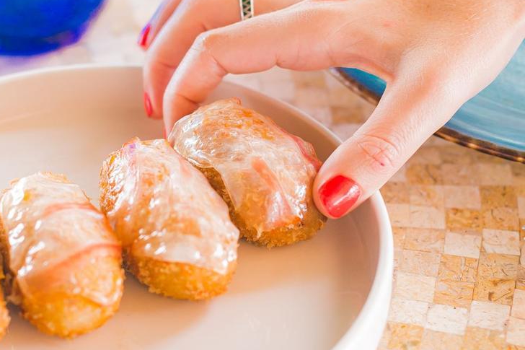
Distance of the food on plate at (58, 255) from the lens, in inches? That's 14.5 in.
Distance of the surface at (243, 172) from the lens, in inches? That's 16.3 in.
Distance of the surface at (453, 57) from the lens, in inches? That's 16.6 in.
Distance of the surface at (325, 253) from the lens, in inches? That's 16.8 in.
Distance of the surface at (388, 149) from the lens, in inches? That's 16.0 in.
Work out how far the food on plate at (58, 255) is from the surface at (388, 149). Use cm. Around 13.5 cm, point to point.
